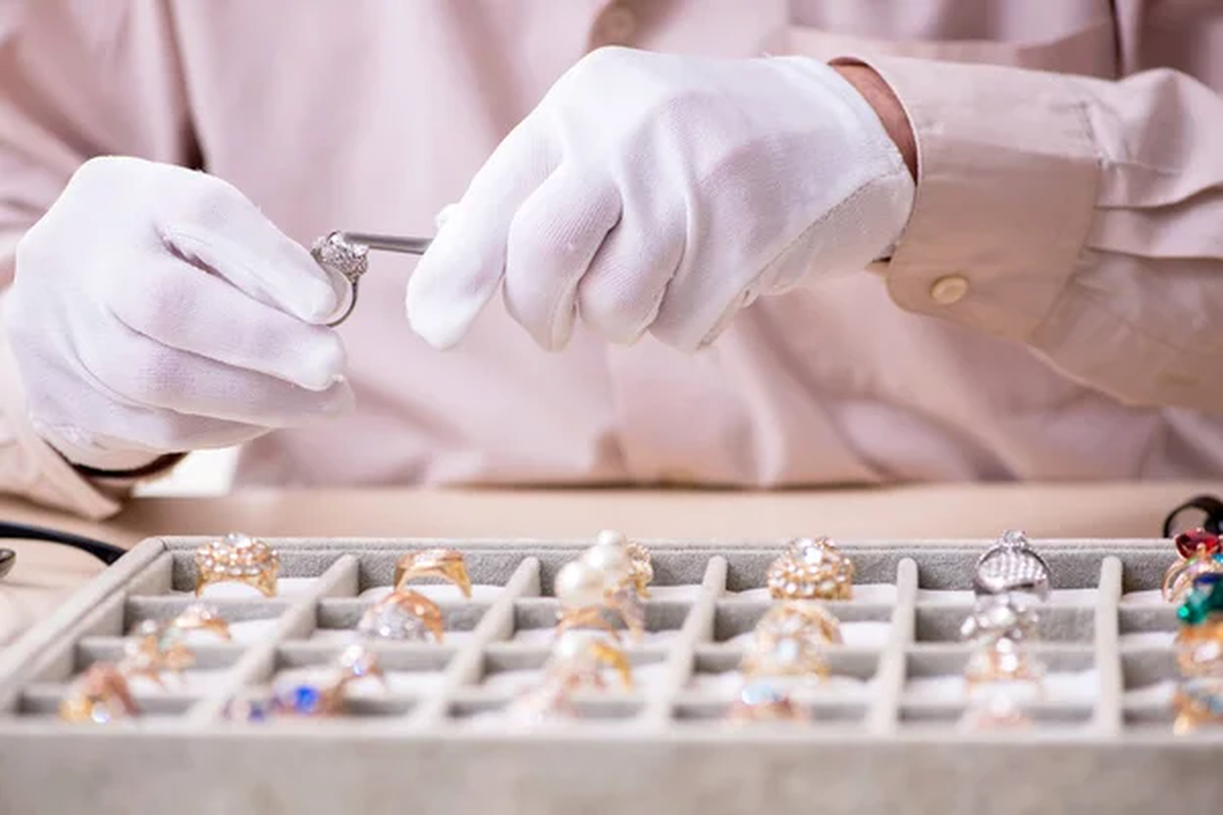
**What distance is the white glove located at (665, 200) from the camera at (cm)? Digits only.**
63.3

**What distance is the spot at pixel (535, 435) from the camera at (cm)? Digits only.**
78.0

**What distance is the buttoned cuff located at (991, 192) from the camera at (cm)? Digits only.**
68.4

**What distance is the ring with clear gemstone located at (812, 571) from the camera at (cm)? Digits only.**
54.7

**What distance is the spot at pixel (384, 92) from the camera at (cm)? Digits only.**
78.3

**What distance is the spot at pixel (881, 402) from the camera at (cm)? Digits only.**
78.7

